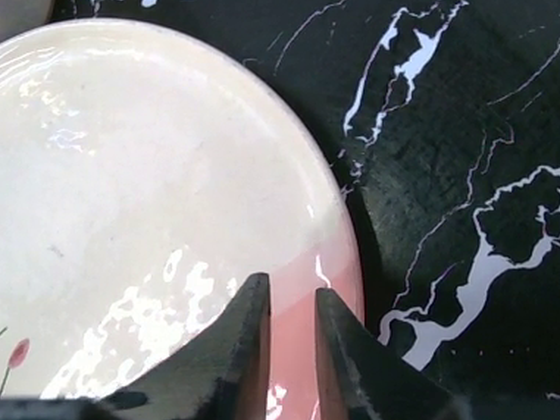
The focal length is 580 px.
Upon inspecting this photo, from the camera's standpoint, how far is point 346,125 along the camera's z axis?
191mm

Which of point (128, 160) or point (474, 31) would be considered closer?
point (474, 31)

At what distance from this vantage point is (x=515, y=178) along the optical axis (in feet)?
0.56

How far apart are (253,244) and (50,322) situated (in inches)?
3.23

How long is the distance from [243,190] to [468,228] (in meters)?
0.07

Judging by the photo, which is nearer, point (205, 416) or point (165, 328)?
point (205, 416)

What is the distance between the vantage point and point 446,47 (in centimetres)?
18.0

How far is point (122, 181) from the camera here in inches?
8.03

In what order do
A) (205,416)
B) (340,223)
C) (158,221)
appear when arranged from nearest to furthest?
(205,416)
(340,223)
(158,221)

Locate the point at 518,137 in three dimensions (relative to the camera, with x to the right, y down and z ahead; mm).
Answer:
(71, -22, 170)

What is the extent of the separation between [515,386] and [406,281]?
4.4 centimetres

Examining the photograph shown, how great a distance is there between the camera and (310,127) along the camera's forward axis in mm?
197

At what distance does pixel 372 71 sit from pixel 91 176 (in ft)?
0.34

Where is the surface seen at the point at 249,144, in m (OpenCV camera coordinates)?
(-0.010, -0.021, 0.189)

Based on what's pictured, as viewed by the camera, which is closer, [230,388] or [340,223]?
[230,388]

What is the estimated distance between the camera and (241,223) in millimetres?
188

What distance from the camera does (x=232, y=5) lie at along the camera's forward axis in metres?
0.21

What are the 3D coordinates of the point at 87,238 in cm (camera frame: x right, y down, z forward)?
(-6.8, 1.0, 20.6)

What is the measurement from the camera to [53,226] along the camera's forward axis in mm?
210

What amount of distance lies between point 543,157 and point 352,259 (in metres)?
0.06

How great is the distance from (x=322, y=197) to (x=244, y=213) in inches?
1.07

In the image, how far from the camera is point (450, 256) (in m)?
0.18

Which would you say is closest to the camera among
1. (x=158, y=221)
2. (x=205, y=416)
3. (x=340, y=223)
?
(x=205, y=416)
